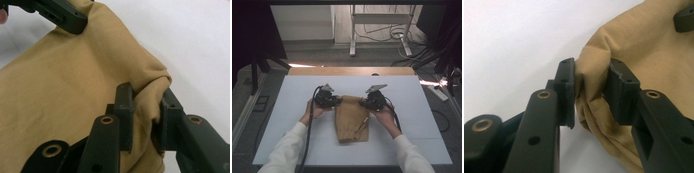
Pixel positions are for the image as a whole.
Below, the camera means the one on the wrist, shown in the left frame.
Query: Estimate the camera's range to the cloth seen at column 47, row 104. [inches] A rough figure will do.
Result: I'd estimate 5 in.
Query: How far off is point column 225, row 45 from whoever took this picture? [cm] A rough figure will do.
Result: Roughly 20 cm from the viewpoint.
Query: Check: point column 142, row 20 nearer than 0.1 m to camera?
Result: No.
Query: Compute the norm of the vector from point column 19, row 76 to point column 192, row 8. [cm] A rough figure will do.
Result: Looks like 26 cm.
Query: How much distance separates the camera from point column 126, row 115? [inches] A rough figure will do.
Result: About 3 in.
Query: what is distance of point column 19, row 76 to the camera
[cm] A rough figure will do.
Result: I'd estimate 16 cm.
